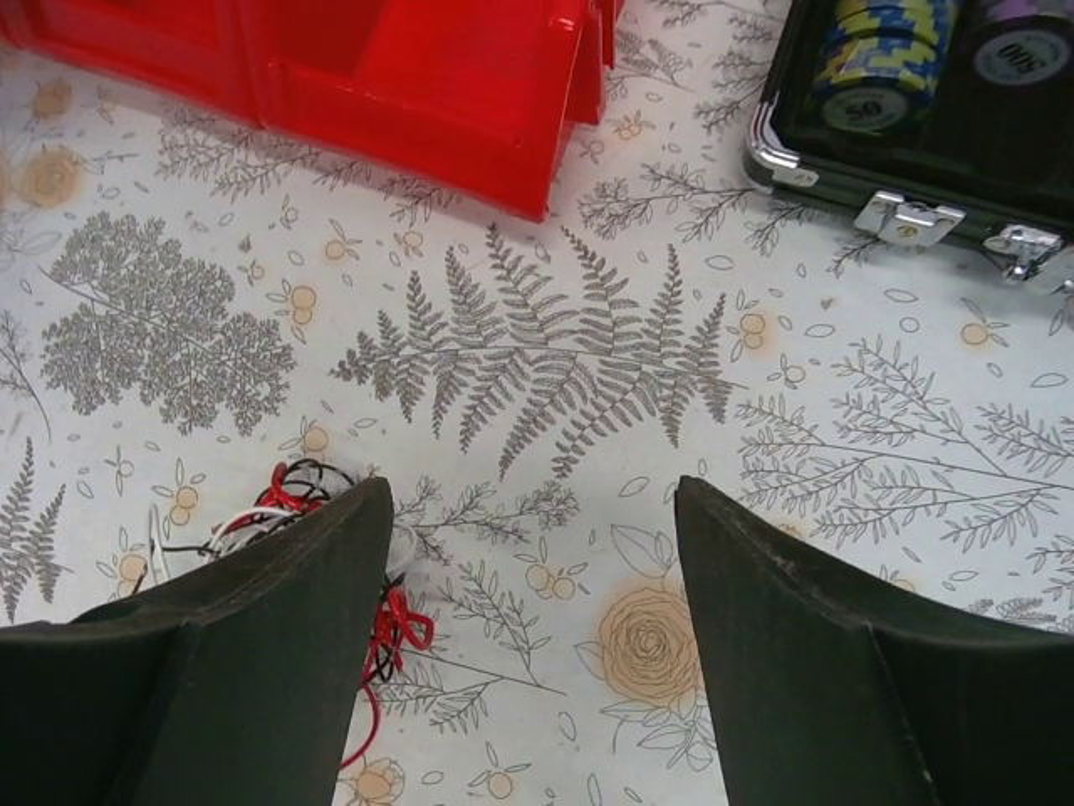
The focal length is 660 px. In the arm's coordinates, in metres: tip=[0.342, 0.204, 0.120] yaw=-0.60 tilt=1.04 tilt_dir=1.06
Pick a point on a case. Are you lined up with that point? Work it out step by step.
Case: at (979, 177)
Spot straight below the gripper: (575, 503)
Error right in the picture ≈ 0.134 m
Error up in the picture ≈ 0.102 m
Picture right, in the arm's axes = (cos(yaw), sin(yaw)) = (cos(-0.60), sin(-0.60)) = (0.825, -0.565)
Picture up, in the arm's axes = (-sin(yaw), cos(yaw)) = (0.565, 0.825)
Move = error right × picture right + error up × picture up = 0.134 × (0.825, -0.565) + 0.102 × (0.565, 0.825) = (0.168, 0.008) m
Goal = tip + move = (0.342, 0.204) + (0.168, 0.008) = (0.510, 0.212) m
Length of the move = √(0.168² + 0.008²) = 0.168 m
Lined up (within 0.02 m)? 0.168 ≥ 0.02, so no
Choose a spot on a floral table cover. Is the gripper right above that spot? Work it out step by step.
Floral table cover: at (232, 301)
Spot straight below the gripper: (575, 503)
Error right in the picture ≈ -0.145 m
Error up in the picture ≈ 0.085 m
Picture right, in the arm's axes = (cos(yaw), sin(yaw)) = (cos(-0.60), sin(-0.60)) = (0.825, -0.565)
Picture up, in the arm's axes = (-sin(yaw), cos(yaw)) = (0.565, 0.825)
Move = error right × picture right + error up × picture up = -0.145 × (0.825, -0.565) + 0.085 × (0.565, 0.825) = (-0.072, 0.152) m
Goal = tip + move = (0.342, 0.204) + (-0.072, 0.152) = (0.270, 0.356) m
Length of the move = √((-0.072)² + 0.152²) = 0.168 m
Lined up (within 0.02 m)? 0.168 ≥ 0.02, so no
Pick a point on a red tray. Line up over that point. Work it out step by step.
Red tray: at (464, 93)
Spot straight below the gripper: (575, 503)
Error right in the picture ≈ -0.045 m
Error up in the picture ≈ 0.169 m
Picture right, in the arm's axes = (cos(yaw), sin(yaw)) = (cos(-0.60), sin(-0.60)) = (0.825, -0.565)
Picture up, in the arm's axes = (-sin(yaw), cos(yaw)) = (0.565, 0.825)
Move = error right × picture right + error up × picture up = -0.045 × (0.825, -0.565) + 0.169 × (0.565, 0.825) = (0.058, 0.165) m
Goal = tip + move = (0.342, 0.204) + (0.058, 0.165) = (0.400, 0.369) m
Length of the move = √(0.058² + 0.165²) = 0.175 m
Lined up already (within 0.02 m)? 0.175 ≥ 0.02, so no
